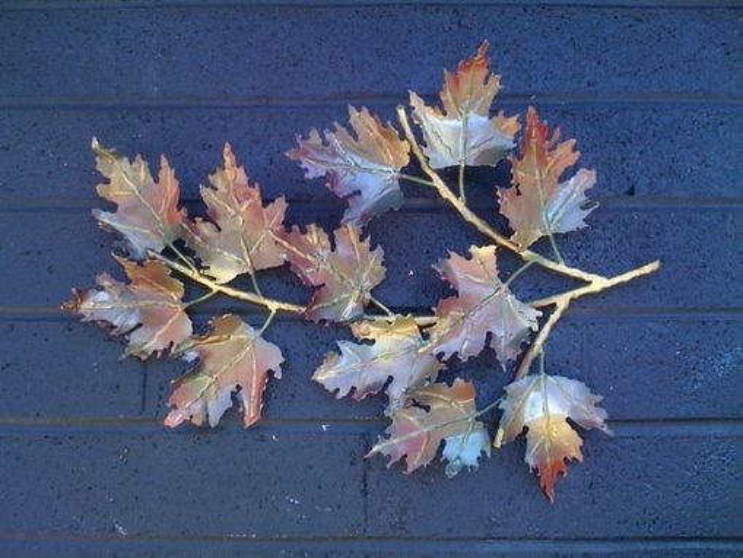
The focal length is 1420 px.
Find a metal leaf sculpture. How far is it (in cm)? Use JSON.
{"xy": [362, 270], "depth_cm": 133.8}
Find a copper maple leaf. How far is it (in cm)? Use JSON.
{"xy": [545, 187], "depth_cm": 133.1}
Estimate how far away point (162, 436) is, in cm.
136.2
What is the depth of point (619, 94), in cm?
139.8
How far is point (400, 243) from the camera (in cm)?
138.0
